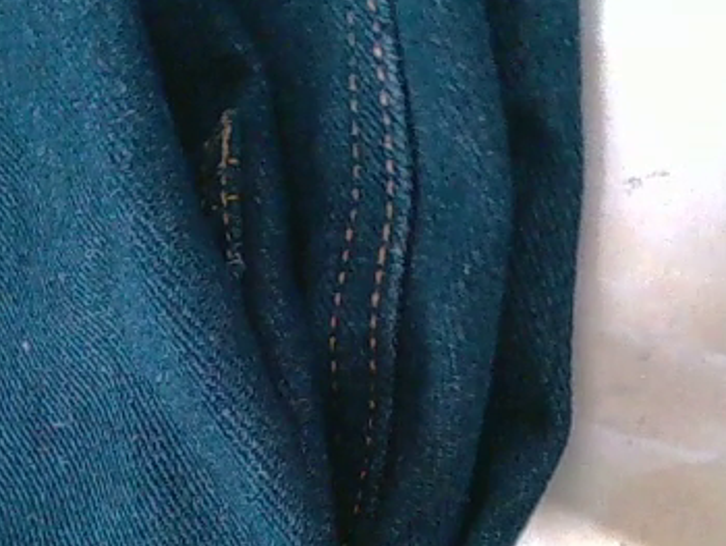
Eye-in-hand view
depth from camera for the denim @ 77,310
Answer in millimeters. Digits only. 113
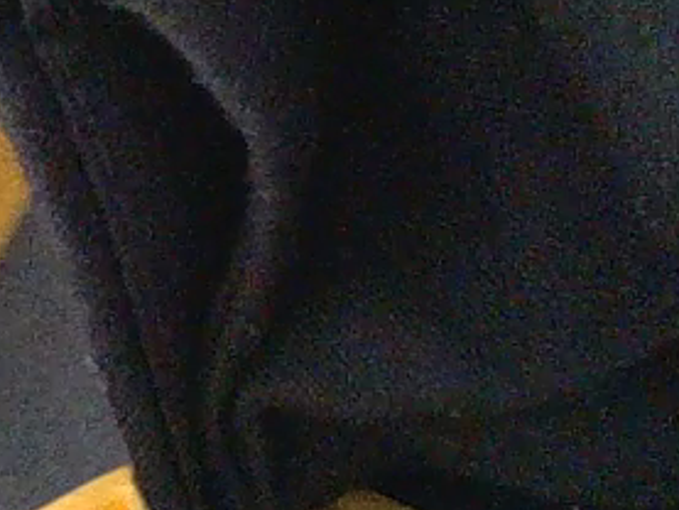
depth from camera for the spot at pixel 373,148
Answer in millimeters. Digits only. 92
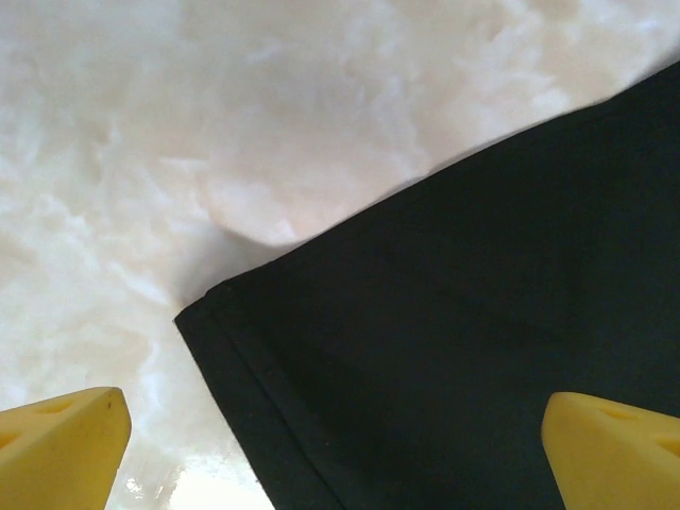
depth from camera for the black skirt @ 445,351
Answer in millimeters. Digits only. 209
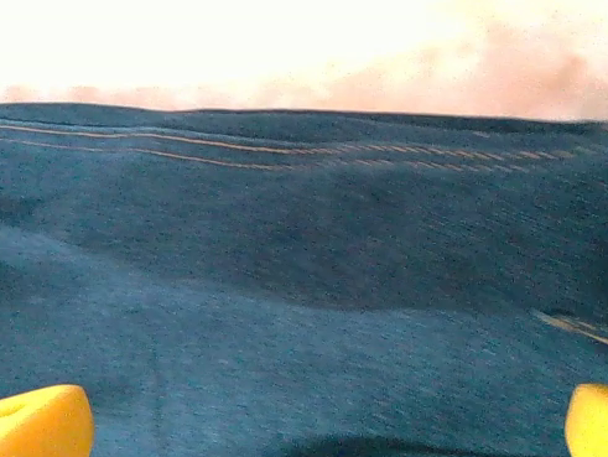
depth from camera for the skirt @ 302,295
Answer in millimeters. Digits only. 166
